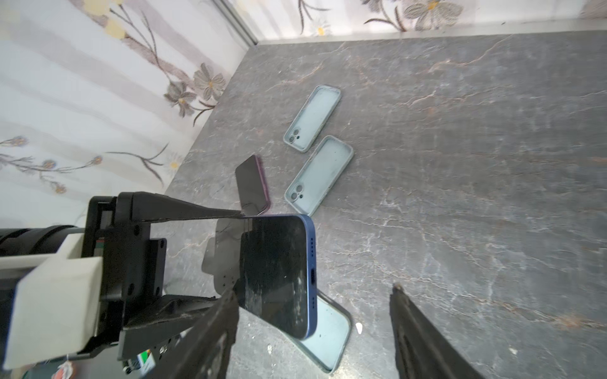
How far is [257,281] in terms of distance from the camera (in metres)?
0.16

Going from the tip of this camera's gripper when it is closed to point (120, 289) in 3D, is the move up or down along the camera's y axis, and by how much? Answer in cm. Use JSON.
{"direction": "down", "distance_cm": 1.9}

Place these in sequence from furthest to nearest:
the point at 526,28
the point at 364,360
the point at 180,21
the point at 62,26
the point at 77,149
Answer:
the point at 180,21
the point at 77,149
the point at 62,26
the point at 526,28
the point at 364,360

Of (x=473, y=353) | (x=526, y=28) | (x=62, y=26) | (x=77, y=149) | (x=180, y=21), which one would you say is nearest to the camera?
(x=473, y=353)

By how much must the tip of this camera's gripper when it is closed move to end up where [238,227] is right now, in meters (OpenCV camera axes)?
(-0.062, -0.013, 0.092)

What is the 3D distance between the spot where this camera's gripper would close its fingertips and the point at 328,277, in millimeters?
266

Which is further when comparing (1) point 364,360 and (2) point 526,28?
(2) point 526,28

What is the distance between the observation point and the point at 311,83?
52.2 cm

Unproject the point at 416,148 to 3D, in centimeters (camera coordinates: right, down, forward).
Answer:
(16.9, -5.0, 34.5)

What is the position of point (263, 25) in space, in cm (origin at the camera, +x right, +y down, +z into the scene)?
(-15.6, -47.1, 68.7)

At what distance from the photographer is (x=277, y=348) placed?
34.3 centimetres

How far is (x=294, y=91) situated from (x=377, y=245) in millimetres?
406

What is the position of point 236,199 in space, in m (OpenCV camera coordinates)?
(-0.177, 0.039, 0.510)

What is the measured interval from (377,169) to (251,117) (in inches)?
15.43

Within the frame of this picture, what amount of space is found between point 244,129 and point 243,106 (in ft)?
0.28

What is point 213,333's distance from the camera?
0.08 metres

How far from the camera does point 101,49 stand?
1.735 ft

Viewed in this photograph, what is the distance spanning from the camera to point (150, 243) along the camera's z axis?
0.19 meters

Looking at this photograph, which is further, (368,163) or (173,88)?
(173,88)

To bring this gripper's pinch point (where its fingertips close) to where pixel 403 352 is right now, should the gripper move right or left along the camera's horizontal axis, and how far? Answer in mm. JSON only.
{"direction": "right", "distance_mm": 38}

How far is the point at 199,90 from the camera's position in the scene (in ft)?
2.35

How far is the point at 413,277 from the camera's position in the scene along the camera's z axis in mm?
287

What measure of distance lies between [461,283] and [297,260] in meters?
0.24

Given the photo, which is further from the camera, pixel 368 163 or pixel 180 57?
pixel 180 57

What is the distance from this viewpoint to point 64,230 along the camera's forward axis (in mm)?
164

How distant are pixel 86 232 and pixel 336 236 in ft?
0.96

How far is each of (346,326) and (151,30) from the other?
0.81 meters
